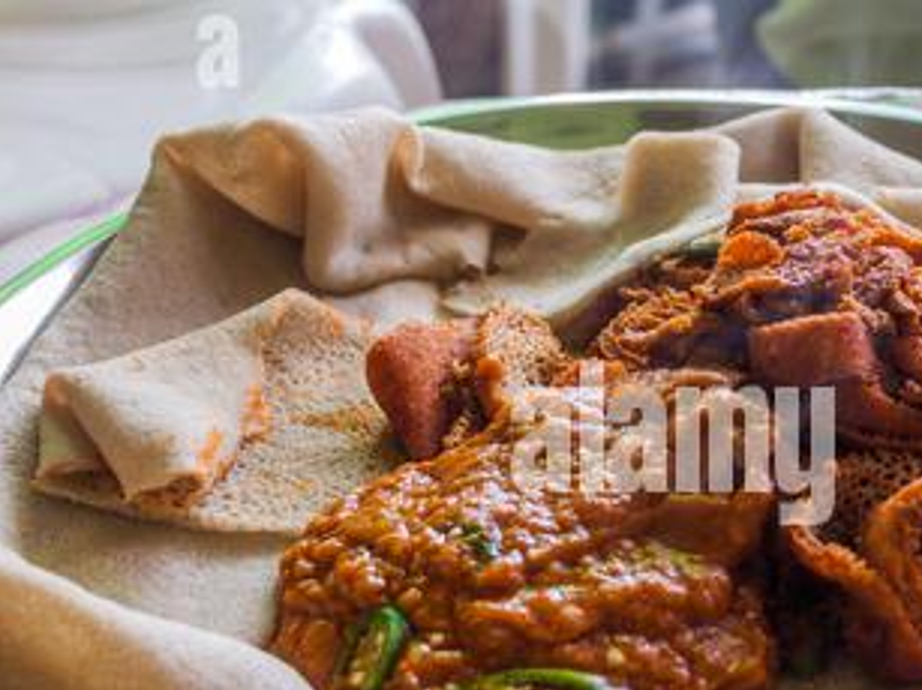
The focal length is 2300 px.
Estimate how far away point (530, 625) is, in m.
0.509
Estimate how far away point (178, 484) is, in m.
0.564
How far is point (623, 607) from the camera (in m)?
0.516
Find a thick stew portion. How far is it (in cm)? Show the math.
Pixel: (524, 616)
Edges: (283, 610), (764, 622)
Size in the image = sqrt((764 - 283)**2 + (622 - 610)**2) = 481 px
True size ~ 10.8 cm
Depth = focal length * true size / size in the image = 2300 * 10.8 / 481 = 51.6 cm
